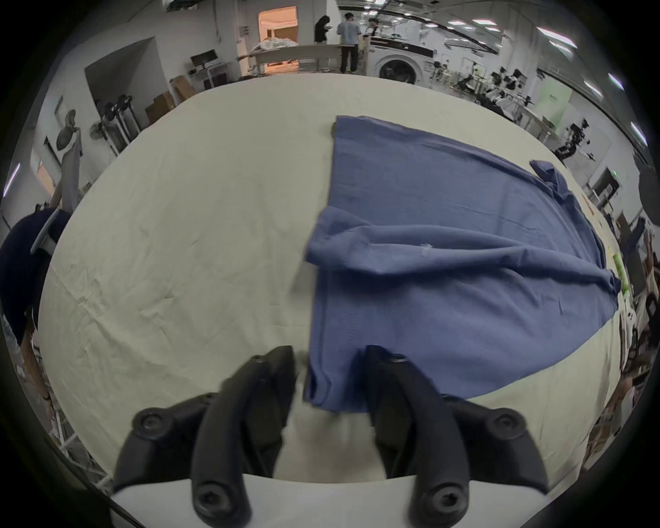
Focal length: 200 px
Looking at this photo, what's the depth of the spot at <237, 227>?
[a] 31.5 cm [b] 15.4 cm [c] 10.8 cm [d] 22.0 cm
b
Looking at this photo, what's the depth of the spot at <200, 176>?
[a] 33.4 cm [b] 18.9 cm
b
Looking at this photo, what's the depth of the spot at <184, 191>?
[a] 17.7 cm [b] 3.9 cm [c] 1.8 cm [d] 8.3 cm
a
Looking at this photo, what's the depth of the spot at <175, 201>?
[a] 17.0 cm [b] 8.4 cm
a
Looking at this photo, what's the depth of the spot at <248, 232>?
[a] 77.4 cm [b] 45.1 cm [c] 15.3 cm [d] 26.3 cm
c
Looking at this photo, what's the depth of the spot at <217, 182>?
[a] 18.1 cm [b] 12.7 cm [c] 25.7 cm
a
